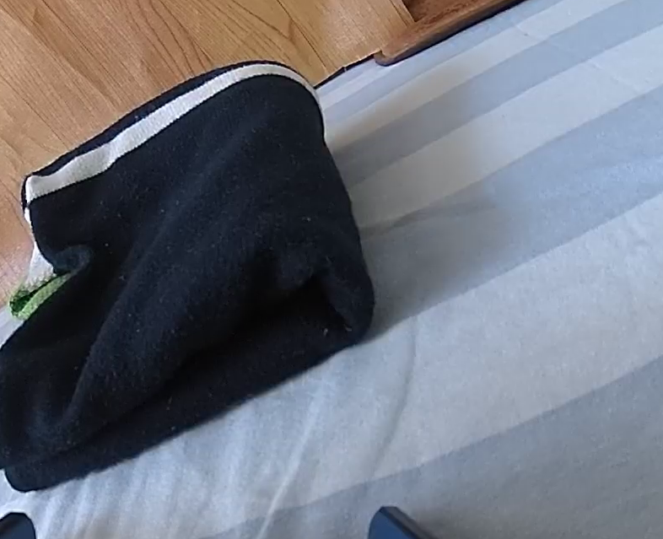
The spot at pixel (21, 239) farther than the spot at pixel (448, 218) by in centimetres? Return JSON.
Answer:
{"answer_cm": 34.6}
Distance of the spot at pixel (159, 135) from the lens in centimetres? Return JSON.
Answer:
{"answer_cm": 25.3}
What's the length of the vector from the spot at pixel (159, 135) to the spot at pixel (331, 470) in centimetres? Return JSON.
Answer:
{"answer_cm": 15.7}
what is distance of the spot at pixel (608, 331) to the camera
(in centimetres) Return JSON.
Answer:
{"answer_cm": 15.7}
From where the camera is, is the spot at pixel (634, 530) the more distant one compared to the spot at pixel (493, 460)? Return JSON.
Answer:
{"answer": false}
